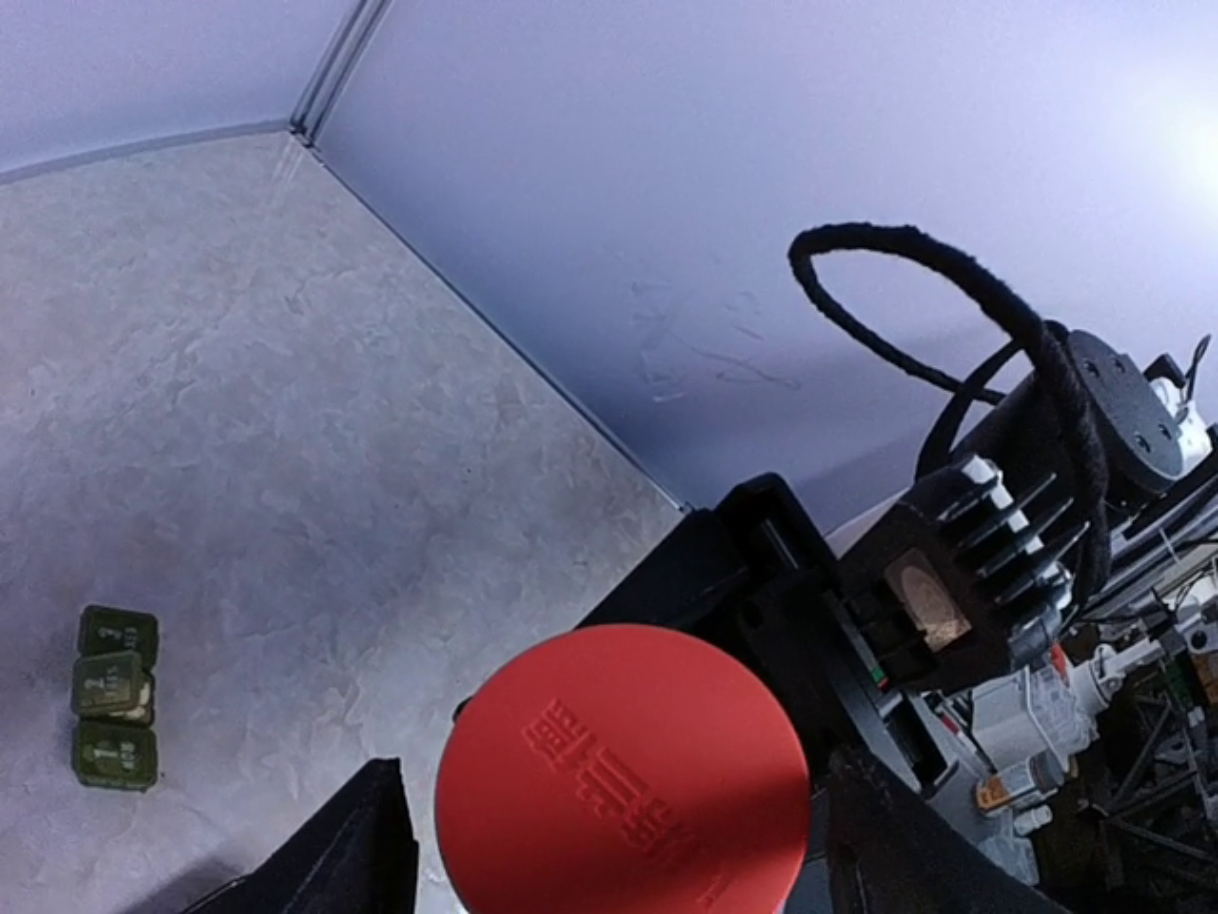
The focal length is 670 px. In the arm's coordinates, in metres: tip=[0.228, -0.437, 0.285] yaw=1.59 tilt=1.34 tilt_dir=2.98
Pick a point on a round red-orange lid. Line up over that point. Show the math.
Round red-orange lid: pixel (623, 770)
Going straight down, the gripper lands at: (619, 790)
Offset right in the picture ≈ -0.010 m
Offset up in the picture ≈ -0.004 m
Picture right, in the arm's axes = (cos(yaw), sin(yaw)) = (cos(1.59), sin(1.59)) = (-0.019, 1.000)
Picture up, in the arm's axes = (-sin(yaw), cos(yaw)) = (-1.000, -0.019)
Move = offset right * picture right + offset up * picture up = -0.010 * (-0.019, 1.000) + (-0.004) * (-1.000, -0.019) = (0.004, -0.010) m
Goal = tip + move = (0.228, -0.437) + (0.004, -0.010) = (0.232, -0.447) m
Length of the move = sqrt(0.004^2 + (-0.010)^2) = 0.011 m
Already lined up (within 0.02 m)? 0.011 < 0.02, so yes
